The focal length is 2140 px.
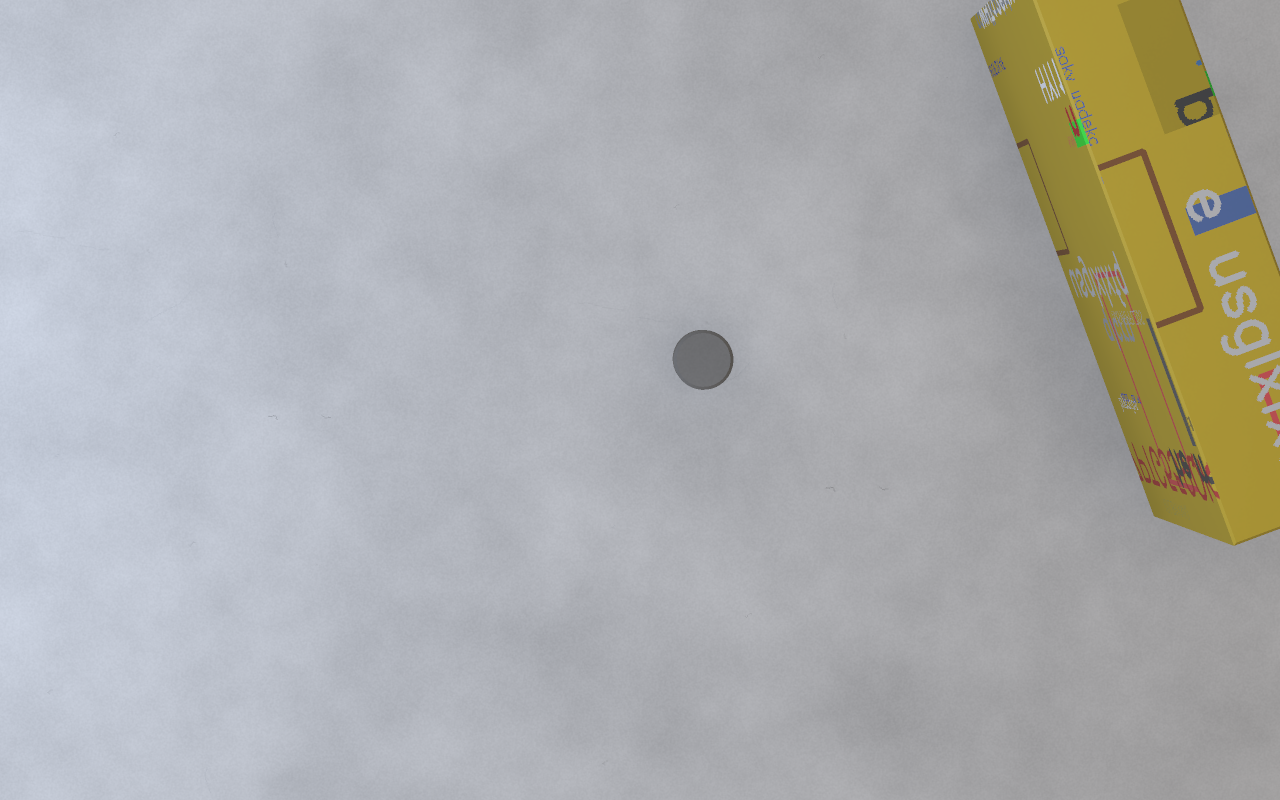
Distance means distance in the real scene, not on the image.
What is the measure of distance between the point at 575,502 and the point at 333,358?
0.094m

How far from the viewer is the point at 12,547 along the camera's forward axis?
713 millimetres

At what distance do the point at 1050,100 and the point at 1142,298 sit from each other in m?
0.067

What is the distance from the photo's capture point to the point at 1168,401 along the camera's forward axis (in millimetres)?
628

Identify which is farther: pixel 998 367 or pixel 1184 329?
pixel 998 367

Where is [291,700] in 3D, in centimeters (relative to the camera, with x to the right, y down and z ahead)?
(-11.7, 10.1, 71.5)

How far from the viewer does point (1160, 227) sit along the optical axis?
611 millimetres

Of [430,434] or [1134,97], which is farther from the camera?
[430,434]

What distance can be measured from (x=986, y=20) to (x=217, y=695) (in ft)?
1.103

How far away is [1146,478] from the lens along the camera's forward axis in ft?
2.298

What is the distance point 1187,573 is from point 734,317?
17.4 cm

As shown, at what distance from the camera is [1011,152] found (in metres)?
0.708

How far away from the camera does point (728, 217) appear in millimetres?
709

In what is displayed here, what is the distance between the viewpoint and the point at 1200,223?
2.004ft

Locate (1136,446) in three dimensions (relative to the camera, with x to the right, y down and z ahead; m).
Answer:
(0.162, 0.015, 0.697)

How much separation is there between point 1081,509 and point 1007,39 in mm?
160

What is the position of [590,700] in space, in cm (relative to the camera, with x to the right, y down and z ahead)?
(-1.7, 10.1, 71.4)

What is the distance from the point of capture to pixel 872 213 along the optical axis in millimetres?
709

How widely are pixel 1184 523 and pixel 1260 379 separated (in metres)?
0.072

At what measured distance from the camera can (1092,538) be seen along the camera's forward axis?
71.2 centimetres

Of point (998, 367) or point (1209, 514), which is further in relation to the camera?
point (998, 367)
